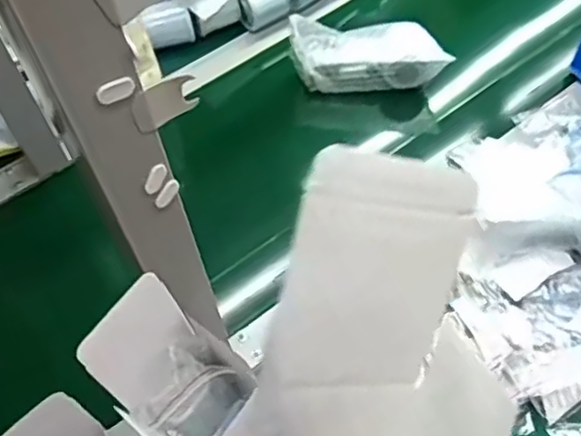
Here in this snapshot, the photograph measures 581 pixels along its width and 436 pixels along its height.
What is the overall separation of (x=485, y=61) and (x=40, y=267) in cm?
138.9

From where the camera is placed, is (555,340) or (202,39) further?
(202,39)

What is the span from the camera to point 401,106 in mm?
827

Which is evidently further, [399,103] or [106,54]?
[399,103]

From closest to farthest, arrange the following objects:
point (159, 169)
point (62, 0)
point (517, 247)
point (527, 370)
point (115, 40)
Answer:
point (62, 0) → point (115, 40) → point (159, 169) → point (527, 370) → point (517, 247)

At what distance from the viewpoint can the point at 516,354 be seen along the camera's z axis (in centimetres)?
57.5

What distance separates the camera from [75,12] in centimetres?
25.2

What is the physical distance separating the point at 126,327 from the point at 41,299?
0.656 meters

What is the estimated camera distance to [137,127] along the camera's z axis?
0.311 meters

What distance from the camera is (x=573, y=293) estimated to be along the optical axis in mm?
605

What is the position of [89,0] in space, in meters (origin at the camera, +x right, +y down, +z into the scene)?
(-0.077, -0.083, 0.252)

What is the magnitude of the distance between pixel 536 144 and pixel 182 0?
46.0cm

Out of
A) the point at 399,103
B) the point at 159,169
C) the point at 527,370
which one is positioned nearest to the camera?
the point at 159,169

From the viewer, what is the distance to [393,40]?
2.554 feet

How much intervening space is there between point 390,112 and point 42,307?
600 millimetres

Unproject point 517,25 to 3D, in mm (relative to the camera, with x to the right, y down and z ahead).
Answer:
(628, -528, 1761)

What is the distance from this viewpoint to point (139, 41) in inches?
29.78

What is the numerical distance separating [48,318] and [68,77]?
2.638ft

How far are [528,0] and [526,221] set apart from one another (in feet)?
4.218

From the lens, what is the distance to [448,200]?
8.56 inches

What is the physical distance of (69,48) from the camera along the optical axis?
261 millimetres

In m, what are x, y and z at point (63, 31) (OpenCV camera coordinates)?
(-0.088, -0.072, 0.254)
